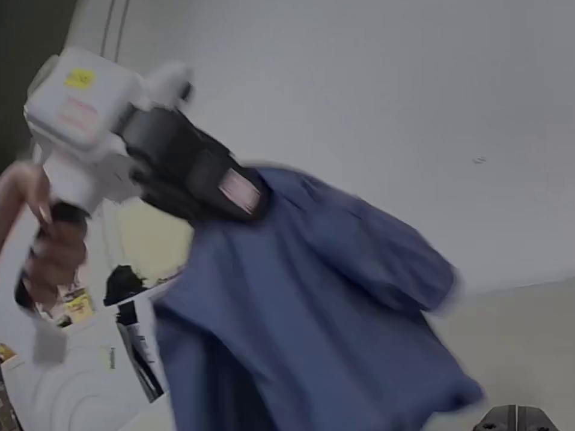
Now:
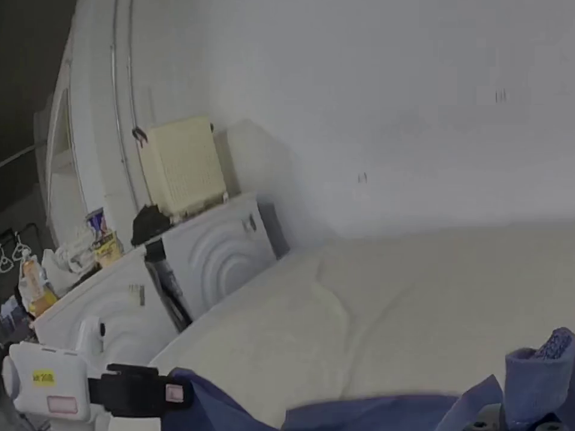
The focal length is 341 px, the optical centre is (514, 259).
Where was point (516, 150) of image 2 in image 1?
[497, 214]
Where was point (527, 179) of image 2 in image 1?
[509, 242]
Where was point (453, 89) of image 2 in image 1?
[432, 154]
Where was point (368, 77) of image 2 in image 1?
[347, 143]
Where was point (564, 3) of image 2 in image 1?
[538, 66]
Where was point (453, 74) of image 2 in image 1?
[432, 139]
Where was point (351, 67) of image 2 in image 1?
[331, 132]
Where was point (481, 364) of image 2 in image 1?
hidden
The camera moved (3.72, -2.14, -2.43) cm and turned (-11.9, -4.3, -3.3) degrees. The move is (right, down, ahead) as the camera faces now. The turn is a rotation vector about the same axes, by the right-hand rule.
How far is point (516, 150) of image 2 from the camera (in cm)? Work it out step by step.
Same point in image 1: (497, 214)
Lens distortion: small
Without the rotation = (497, 214) rotated by (11.9, 4.3, 3.3) degrees = (527, 139)
Shift in x = 527 − 516 = 11 px
Pixels from centre = 527 − 514 = 13 px
Depth = (focal length × move right − pixels from centre × move ahead) ÷ shift = (341 × 3.72 − 13 × (-2.43)) ÷ 11 = (1268.52 − (-31.59)) ÷ 11 = 1300.11 ÷ 11 = 118.2 cm
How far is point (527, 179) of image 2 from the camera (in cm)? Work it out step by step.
Same point in image 1: (509, 242)
Lens distortion: small
Without the rotation = (509, 242) rotated by (11.9, 4.3, 3.3) degrees = (538, 170)
Shift in x = 538 − 527 = 11 px
Pixels from centre = 538 − 514 = 24 px
Depth = (focal length × move right − pixels from centre × move ahead) ÷ shift = (341 × 3.72 − 24 × (-2.43)) ÷ 11 = (1268.52 − (-58.32)) ÷ 11 = 1326.84 ÷ 11 = 120.6 cm
